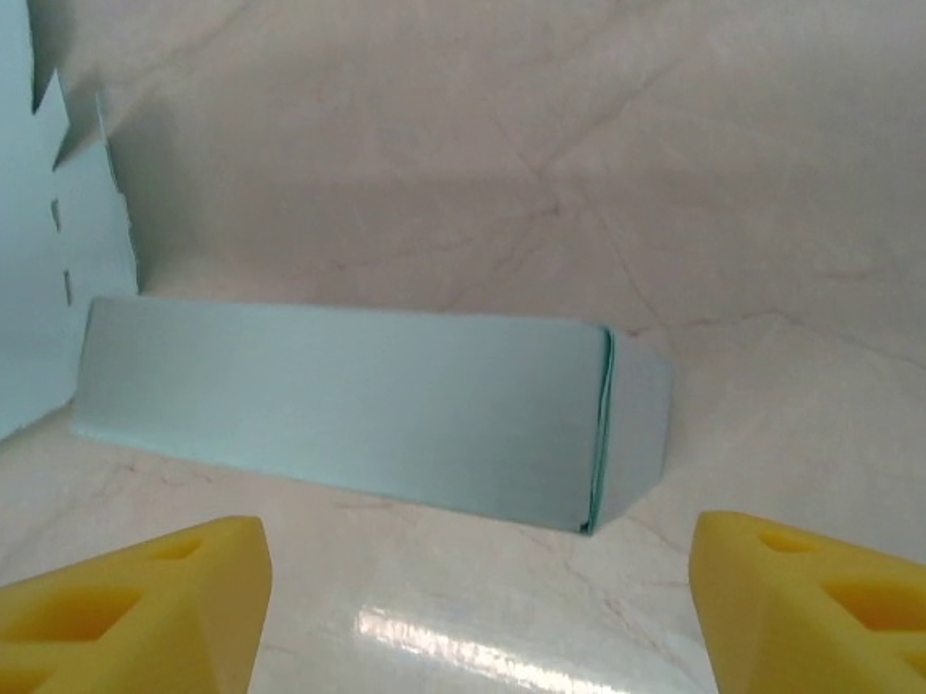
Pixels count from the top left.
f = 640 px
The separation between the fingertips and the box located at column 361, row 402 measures 5.8 centimeters.
